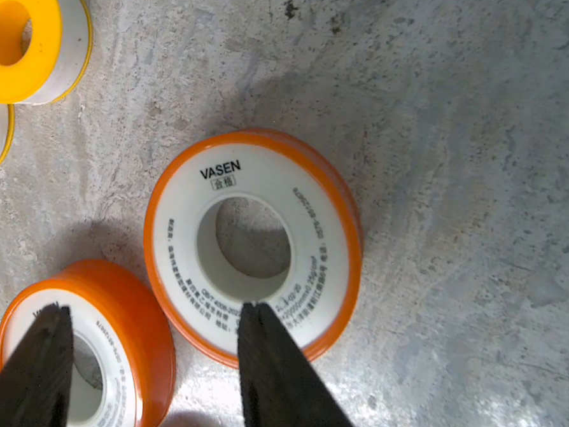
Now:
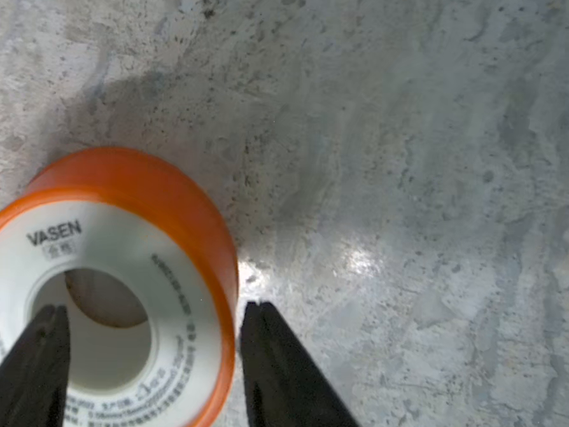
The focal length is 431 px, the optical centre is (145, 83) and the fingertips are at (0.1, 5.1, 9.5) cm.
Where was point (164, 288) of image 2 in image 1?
[302, 215]
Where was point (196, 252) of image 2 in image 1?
[329, 187]
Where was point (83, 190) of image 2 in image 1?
[242, 137]
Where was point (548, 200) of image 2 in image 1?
out of view
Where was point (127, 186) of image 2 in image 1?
[273, 139]
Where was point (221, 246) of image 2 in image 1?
[347, 198]
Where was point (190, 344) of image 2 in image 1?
[322, 264]
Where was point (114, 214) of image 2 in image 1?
[265, 155]
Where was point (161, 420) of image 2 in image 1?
[296, 331]
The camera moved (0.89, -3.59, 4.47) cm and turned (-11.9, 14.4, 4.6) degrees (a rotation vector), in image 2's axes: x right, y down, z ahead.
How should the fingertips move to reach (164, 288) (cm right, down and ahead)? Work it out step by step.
Match in image 1: (302, 215)
Lens distortion: small
Without the rotation = (302, 215) rotated by (11.9, -14.4, -4.6) degrees = (189, 109)
Disparity in y = 109 − 288 = -179 px
Pixels from centre = 109 − 83 = 26 px
Depth = (focal length × move down − pixels from centre × move ahead) / disparity = (431 × (-3.59) − 26 × 4.47) / (-179) = (-1547.29 − 116.22) / (-179) = -1663.51 / (-179) = 9.3 cm
Right of the camera ≈ 0.4 cm
Down from the camera ≈ 4.1 cm
From the fingertips = (right, down, depth) − fingertips = (0.4, 4.1, 9.3) − (0.1, 5.1, 9.5) = (0.3, -1.0, -0.2) cm
Between the fingers? yes
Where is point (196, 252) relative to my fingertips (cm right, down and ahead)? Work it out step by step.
Match in image 1: (329, 187)
Lens distortion: small
Without the rotation = (329, 187) rotated by (11.9, -14.4, -4.6) degrees = (212, 82)
Disparity in y = 82 − 252 = -170 px
Pixels from centre = 82 − 83 = -1 px
Depth = (focal length × move down − pixels from centre × move ahead) / disparity = (431 × (-3.59) − (-1) × 4.47) / (-170) = (-1547.29 − (-4.47)) / (-170) = -1542.82 / (-170) = 9.1 cm
Right of the camera ≈ 1.1 cm
Down from the camera ≈ 3.3 cm
From the fingertips = (right, down, depth) − fingertips = (1.1, 3.3, 9.1) − (0.1, 5.1, 9.5) = (1.0, -1.8, -0.4) cm
Between the fingers? maybe
